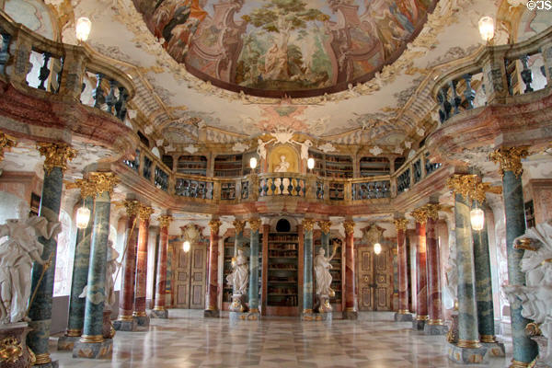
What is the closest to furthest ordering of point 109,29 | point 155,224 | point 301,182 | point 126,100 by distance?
point 126,100 < point 109,29 < point 301,182 < point 155,224

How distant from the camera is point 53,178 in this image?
7.38 metres

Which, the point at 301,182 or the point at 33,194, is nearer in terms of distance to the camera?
the point at 33,194

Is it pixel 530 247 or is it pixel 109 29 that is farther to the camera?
pixel 109 29

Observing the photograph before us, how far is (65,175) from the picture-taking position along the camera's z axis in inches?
403

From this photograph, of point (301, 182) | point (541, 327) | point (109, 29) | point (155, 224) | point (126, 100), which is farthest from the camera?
point (155, 224)

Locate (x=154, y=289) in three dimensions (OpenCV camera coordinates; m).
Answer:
(-5.50, 4.75, 19.97)

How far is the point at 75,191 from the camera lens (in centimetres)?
1450

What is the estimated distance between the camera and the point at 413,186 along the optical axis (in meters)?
12.8

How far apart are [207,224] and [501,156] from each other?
14.8 m

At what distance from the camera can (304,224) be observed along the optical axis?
16266 mm

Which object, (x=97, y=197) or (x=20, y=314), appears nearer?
(x=20, y=314)

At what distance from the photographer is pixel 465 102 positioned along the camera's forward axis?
11.8 meters

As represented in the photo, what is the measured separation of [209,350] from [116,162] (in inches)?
184

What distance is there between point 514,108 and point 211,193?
11.4m

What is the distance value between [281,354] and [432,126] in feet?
32.5

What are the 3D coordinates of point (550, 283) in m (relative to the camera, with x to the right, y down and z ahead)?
(3.78, 1.37, 6.09)

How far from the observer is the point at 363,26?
46.6 ft

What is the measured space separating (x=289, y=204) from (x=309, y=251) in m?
2.06

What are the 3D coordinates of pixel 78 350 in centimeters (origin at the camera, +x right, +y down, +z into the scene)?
(-384, 325, 860)

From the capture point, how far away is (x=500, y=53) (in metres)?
7.19

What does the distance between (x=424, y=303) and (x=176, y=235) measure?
11.2 m

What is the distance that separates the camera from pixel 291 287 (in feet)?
59.6
